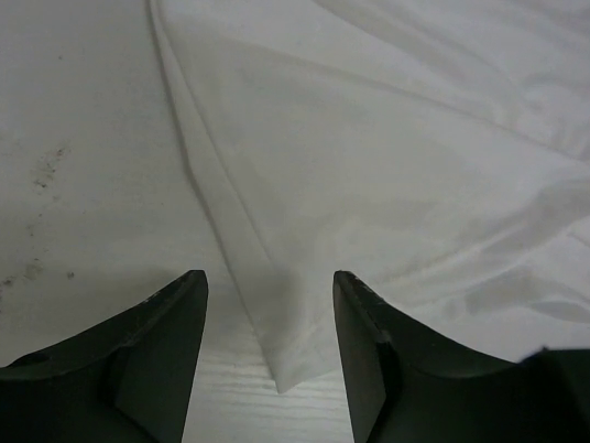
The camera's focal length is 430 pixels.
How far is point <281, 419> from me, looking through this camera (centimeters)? It's roughly 18.7 centimeters from the lens.
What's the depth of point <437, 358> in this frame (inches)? Point <437, 358> sits about 2.9 inches away.
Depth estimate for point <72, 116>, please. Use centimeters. I'd estimate 15.6 centimeters.
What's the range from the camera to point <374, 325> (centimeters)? Its depth is about 9.3 centimeters.
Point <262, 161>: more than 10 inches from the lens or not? no
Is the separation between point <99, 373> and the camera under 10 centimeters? yes
